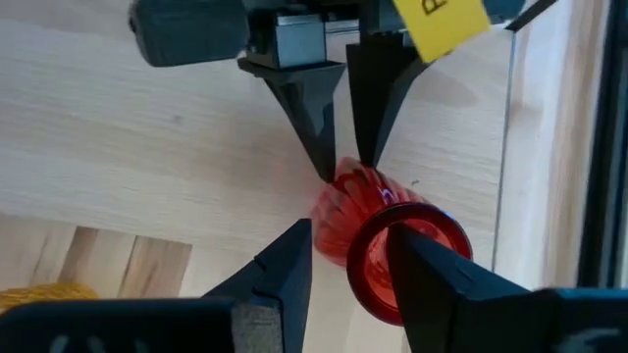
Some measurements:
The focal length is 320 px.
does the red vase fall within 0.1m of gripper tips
yes
